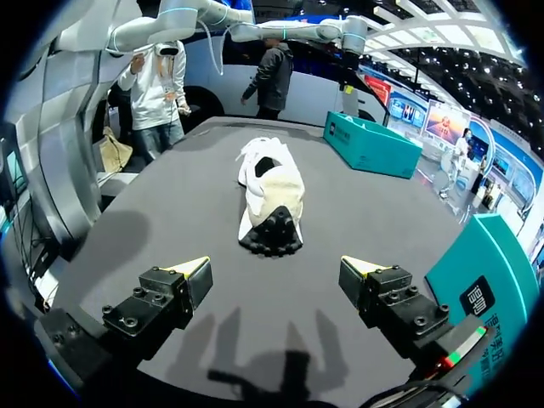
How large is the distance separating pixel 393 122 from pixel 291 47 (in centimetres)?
377.6

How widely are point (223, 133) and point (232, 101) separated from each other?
2000 millimetres

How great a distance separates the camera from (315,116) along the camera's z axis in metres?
2.50

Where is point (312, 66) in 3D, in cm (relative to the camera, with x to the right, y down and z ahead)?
(54.7, -194.5, 215.9)

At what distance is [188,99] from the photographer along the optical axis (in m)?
2.19

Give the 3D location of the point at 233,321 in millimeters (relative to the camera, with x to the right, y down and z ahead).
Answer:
(-46, 135, 156)

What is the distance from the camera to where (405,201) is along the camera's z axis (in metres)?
0.42

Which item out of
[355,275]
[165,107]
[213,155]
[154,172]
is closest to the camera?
[355,275]

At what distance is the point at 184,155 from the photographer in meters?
0.47

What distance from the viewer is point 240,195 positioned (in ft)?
1.16

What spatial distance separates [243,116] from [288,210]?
256.8cm

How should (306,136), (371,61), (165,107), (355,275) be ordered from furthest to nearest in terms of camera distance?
(371,61), (165,107), (306,136), (355,275)

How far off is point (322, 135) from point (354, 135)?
36.6cm

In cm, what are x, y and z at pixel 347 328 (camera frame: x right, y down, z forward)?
(8.4, 15.5, 15.7)

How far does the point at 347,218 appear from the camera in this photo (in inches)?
13.03

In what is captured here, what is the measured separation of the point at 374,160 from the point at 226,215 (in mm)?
497

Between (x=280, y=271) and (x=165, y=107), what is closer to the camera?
(x=280, y=271)

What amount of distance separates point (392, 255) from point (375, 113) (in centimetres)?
308.9

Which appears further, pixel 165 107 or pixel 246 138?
pixel 165 107

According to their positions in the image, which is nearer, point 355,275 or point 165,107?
point 355,275

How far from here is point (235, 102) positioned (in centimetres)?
231.3

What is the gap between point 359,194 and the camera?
1.369 feet

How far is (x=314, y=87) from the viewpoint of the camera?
2.25m
